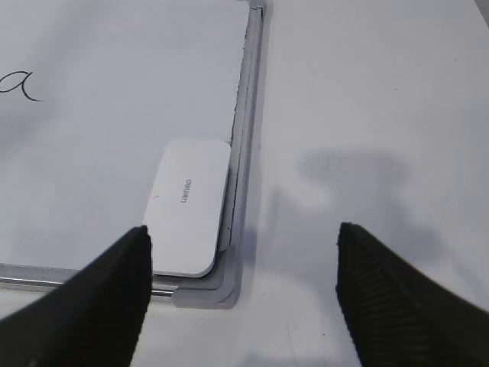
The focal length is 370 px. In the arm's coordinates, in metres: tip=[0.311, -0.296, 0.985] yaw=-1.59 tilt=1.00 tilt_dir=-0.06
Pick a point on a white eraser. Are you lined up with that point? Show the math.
White eraser: pixel (184, 209)
Spot straight below the gripper: (223, 341)
Offset right in the image: about -0.035 m
Offset up in the image: about 0.092 m
Image right, in the arm's axes = (cos(yaw), sin(yaw)) = (cos(-1.59), sin(-1.59)) = (-0.019, -1.000)
Image up, in the arm's axes = (-sin(yaw), cos(yaw)) = (1.000, -0.019)
Move = offset right * image right + offset up * image up = -0.035 * (-0.019, -1.000) + 0.092 * (1.000, -0.019) = (0.093, 0.033) m
Goal = tip + move = (0.311, -0.296) + (0.093, 0.033) = (0.404, -0.263) m
Distance to move = sqrt(0.093^2 + 0.033^2) = 0.099 m
Lined up (within 0.02 m)? 0.099 >= 0.02, so no
